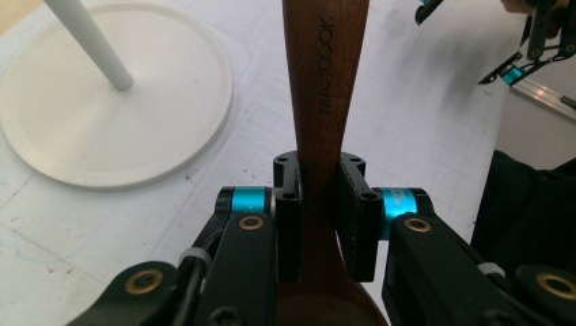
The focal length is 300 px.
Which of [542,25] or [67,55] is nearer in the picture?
[542,25]

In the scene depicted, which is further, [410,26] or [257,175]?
[410,26]

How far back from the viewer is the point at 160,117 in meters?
0.27

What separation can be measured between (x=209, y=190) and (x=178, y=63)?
13.5 centimetres

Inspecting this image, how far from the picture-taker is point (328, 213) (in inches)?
4.03

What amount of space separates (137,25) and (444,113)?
13.49 inches

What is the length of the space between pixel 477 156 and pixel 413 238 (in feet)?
0.99

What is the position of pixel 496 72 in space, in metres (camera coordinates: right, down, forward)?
(0.212, -0.092, 0.297)

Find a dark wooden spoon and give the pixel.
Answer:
(324,102)

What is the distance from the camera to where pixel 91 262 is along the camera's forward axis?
0.766ft

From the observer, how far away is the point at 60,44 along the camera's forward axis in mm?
289

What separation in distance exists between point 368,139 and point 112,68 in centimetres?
24.7

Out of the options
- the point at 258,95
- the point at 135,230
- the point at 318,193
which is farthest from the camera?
the point at 258,95

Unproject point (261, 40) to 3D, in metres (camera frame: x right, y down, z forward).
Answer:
(-0.030, -0.139, 0.331)

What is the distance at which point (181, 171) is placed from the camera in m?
0.27

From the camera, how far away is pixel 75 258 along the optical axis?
0.766 feet

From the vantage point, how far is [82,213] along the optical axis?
24.6cm

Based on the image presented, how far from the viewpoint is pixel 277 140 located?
28.9 centimetres
